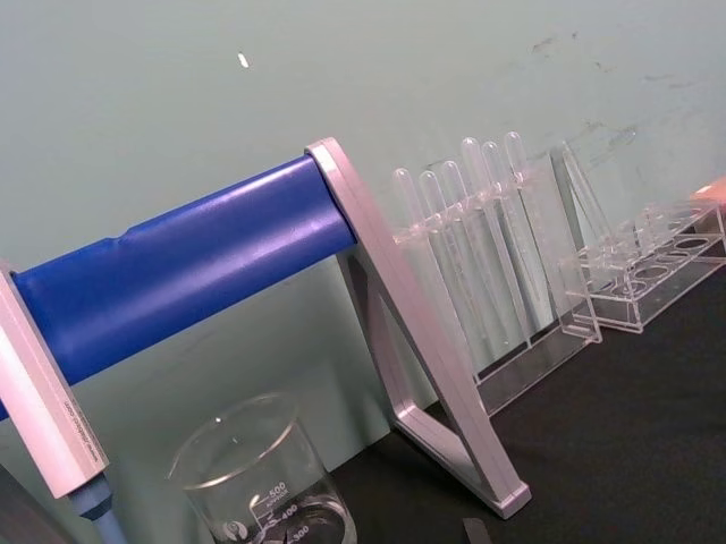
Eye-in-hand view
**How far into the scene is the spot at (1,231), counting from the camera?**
Approx. 0.387 m

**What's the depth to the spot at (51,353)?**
Approx. 0.254 m

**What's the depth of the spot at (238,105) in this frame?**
Approx. 0.451 m

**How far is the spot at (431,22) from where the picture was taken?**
Approx. 0.519 m

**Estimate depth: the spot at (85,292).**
Approx. 0.264 m

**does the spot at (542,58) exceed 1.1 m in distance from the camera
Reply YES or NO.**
NO

